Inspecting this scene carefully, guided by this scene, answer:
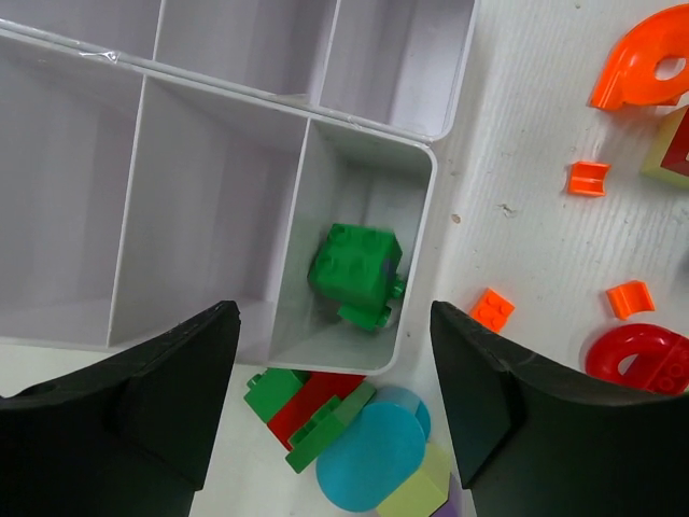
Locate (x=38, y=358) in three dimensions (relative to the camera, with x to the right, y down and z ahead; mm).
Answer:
(-210, 64, 283)

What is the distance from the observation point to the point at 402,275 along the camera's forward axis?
9.32 inches

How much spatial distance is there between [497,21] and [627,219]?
0.410 feet

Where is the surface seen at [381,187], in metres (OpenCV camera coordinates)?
(0.019, -0.043, 0.235)

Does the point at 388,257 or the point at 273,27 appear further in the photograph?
the point at 273,27

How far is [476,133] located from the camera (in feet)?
0.747

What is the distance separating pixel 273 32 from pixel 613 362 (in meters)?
0.244

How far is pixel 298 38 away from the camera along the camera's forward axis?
0.234 metres

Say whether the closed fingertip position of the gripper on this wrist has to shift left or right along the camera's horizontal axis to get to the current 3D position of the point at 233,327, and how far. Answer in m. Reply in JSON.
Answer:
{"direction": "left", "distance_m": 0.034}

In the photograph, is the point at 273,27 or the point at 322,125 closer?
the point at 322,125

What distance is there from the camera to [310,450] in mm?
185

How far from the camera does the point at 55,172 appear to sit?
0.161 m

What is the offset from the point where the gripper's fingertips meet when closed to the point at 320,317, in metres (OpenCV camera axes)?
(-0.008, 0.011, 0.070)

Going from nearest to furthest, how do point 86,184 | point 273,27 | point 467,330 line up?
point 467,330 < point 86,184 < point 273,27

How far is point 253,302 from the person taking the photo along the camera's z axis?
0.799 ft

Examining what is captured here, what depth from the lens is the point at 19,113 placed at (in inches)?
5.62

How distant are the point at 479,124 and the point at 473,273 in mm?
81

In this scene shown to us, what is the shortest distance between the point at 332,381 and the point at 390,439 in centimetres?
4.0

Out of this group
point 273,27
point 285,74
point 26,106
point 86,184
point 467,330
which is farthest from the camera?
point 285,74

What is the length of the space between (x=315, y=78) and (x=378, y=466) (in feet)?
0.685

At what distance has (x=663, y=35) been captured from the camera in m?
0.200

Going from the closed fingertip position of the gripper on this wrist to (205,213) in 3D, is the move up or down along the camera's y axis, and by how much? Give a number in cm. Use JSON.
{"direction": "up", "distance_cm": 3.9}

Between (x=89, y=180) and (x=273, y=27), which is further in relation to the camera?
(x=273, y=27)

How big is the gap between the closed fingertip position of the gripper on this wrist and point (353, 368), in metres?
0.033

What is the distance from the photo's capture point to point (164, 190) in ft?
0.510

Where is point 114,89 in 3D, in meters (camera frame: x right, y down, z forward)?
(-0.085, -0.064, 0.153)

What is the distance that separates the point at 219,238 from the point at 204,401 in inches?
4.25
